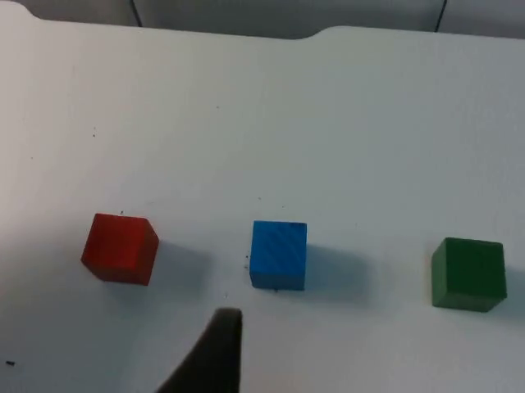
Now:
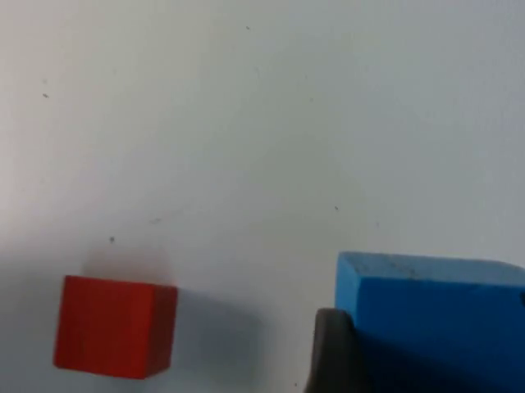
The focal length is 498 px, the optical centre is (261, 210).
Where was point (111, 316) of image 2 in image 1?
[120, 235]
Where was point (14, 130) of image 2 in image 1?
[66, 147]
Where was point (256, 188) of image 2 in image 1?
[214, 185]
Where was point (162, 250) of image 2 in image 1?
[151, 218]
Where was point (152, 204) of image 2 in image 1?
[148, 192]
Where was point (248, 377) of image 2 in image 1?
[199, 292]
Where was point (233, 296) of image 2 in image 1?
[193, 245]
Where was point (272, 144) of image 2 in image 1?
[226, 161]
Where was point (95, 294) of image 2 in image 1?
[112, 223]
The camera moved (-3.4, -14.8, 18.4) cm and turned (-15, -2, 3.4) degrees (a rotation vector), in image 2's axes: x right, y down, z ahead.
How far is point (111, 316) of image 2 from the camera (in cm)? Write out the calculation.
In image 1: (120, 235)
Lens distortion: small
Corrected for the turn = (120, 235) rotated by (15, 2, -3.4) degrees = (134, 111)
Shift in y = 111 - 316 = -205 px
Pixels from centre = 111 - 210 = -99 px
Depth = (focal length · move down - pixels from centre · move ahead) / shift = (498 · (-14.8) - (-99) · 18.4) / (-205) = (-7370.4 - (-1821.6)) / (-205) = -5548.8 / (-205) = 27.1 cm
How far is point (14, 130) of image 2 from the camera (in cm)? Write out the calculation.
In image 1: (66, 147)
Lens distortion: small
Corrected for the turn = (66, 147) rotated by (15, 2, -3.4) degrees = (66, 21)
Shift in y = 21 - 130 = -109 px
Pixels from centre = 21 - 210 = -189 px
Depth = (focal length · move down - pixels from centre · move ahead) / shift = (498 · (-14.8) - (-189) · 18.4) / (-109) = (-7370.4 - (-3477.6)) / (-109) = -3892.8 / (-109) = 35.7 cm
